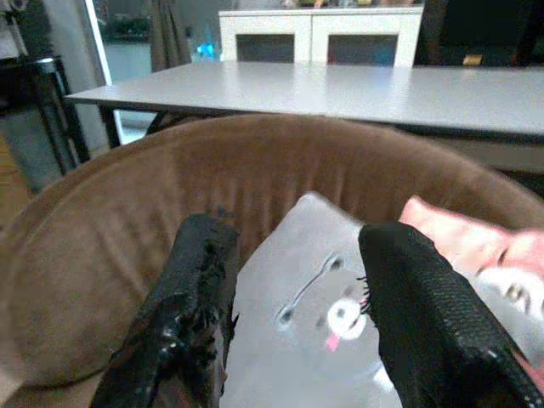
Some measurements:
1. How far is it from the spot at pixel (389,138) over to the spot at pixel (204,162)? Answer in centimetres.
30.8 cm.
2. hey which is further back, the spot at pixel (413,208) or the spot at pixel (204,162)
The spot at pixel (204,162).
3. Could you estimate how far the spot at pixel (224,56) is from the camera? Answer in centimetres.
132.1 cm.
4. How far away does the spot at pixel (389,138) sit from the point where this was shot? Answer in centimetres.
54.8 cm.
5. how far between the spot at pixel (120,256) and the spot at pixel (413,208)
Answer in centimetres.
44.7 cm.
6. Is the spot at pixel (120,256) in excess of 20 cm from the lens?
Yes.
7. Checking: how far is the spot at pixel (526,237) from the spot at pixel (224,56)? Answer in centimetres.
124.4 cm.
